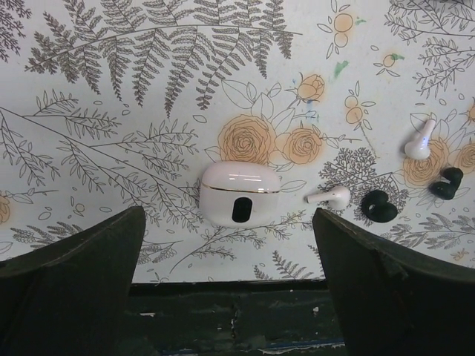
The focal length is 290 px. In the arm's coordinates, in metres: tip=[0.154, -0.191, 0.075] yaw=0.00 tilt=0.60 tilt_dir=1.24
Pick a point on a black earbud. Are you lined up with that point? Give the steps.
Black earbud: pixel (376, 208)
Spot straight below the gripper: (216, 191)
Offset right in the picture: about 0.130 m
Offset up in the picture: about -0.028 m
Picture right, in the arm's axes = (cos(yaw), sin(yaw)) = (cos(0.00), sin(0.00)) = (1.000, 0.000)
Picture up, in the arm's axes = (-sin(yaw), cos(yaw)) = (0.000, 1.000)
Move = offset right * picture right + offset up * picture up = 0.130 * (1.000, 0.000) + (-0.028) * (0.000, 1.000) = (0.130, -0.028) m
Target = tip + move = (0.154, -0.191) + (0.130, -0.028) = (0.284, -0.219) m
Distance to move = sqrt(0.130^2 + (-0.028)^2) = 0.133 m
Lined up (within 0.02 m)? 0.133 >= 0.02, so no
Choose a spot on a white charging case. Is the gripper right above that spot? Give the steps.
White charging case: pixel (240, 190)
Spot straight below the gripper: (216, 191)
Offset right in the picture: about 0.015 m
Offset up in the picture: about 0.000 m
Picture right, in the arm's axes = (cos(yaw), sin(yaw)) = (cos(0.00), sin(0.00)) = (1.000, 0.000)
Picture up, in the arm's axes = (-sin(yaw), cos(yaw)) = (0.000, 1.000)
Move = offset right * picture right + offset up * picture up = 0.015 * (1.000, 0.000) + 0.000 * (0.000, 1.000) = (0.015, 0.000) m
Target = tip + move = (0.154, -0.191) + (0.015, 0.000) = (0.169, -0.191) m
Distance to move = sqrt(0.015^2 + 0.000^2) = 0.015 m
Lined up (within 0.02 m)? 0.015 < 0.02, so yes
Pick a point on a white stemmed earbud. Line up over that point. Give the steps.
White stemmed earbud: pixel (416, 148)
Spot straight below the gripper: (216, 191)
Offset right in the picture: about 0.150 m
Offset up in the picture: about 0.021 m
Picture right, in the arm's axes = (cos(yaw), sin(yaw)) = (cos(0.00), sin(0.00)) = (1.000, 0.000)
Picture up, in the arm's axes = (-sin(yaw), cos(yaw)) = (0.000, 1.000)
Move = offset right * picture right + offset up * picture up = 0.150 * (1.000, 0.000) + 0.021 * (0.000, 1.000) = (0.150, 0.021) m
Target = tip + move = (0.154, -0.191) + (0.150, 0.021) = (0.304, -0.170) m
Distance to move = sqrt(0.150^2 + 0.021^2) = 0.151 m
Lined up before moving (within 0.02 m)? 0.151 >= 0.02, so no
